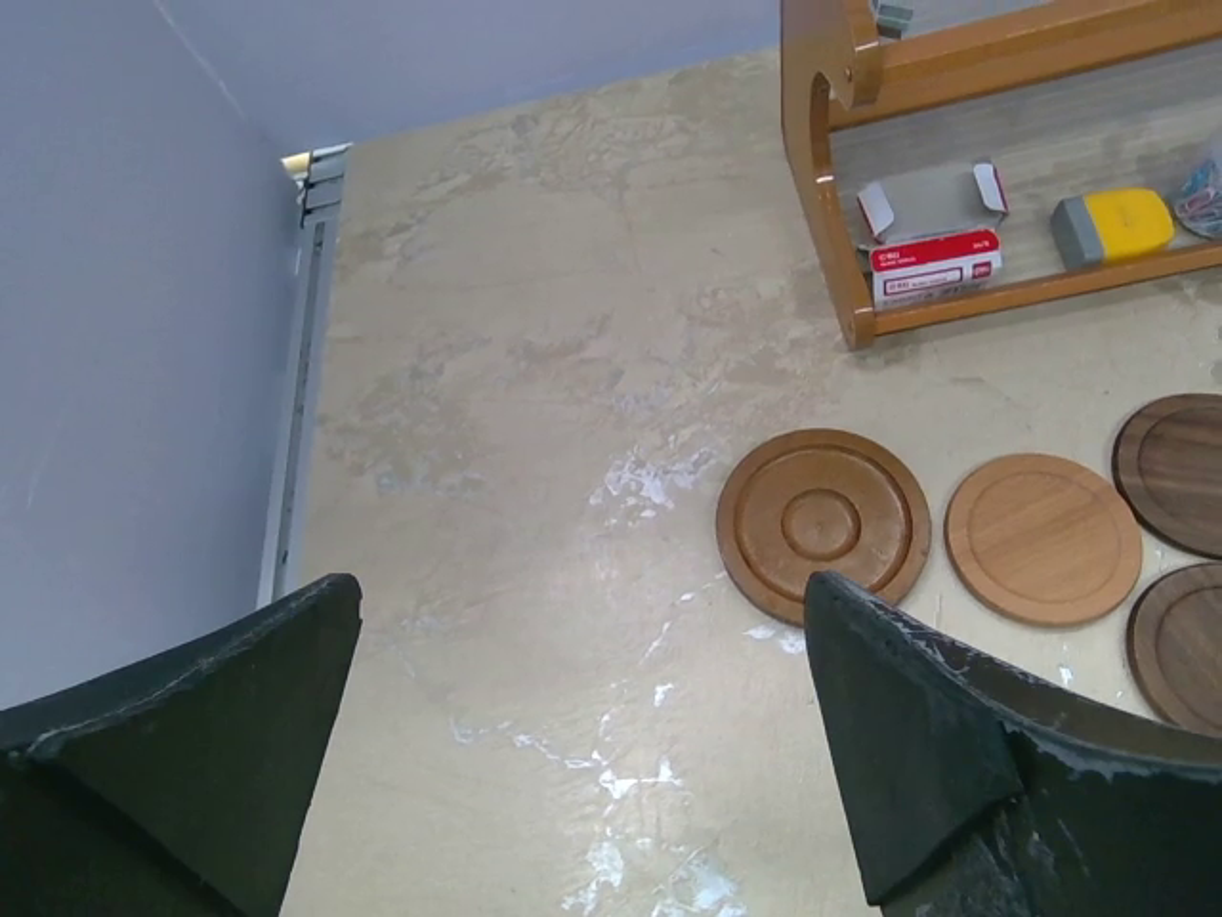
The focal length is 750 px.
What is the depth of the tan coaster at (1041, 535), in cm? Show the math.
Real span ≈ 8.9 cm
Opposite edges: (948, 540), (1140, 540)
Span in the image = 1140 − 948 = 192 px
Depth = focal length × real span ÷ span in the image = 750 × 8.9 ÷ 192 = 34.8 cm
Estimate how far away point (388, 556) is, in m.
0.444
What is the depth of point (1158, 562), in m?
0.358
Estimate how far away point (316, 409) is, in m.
0.517
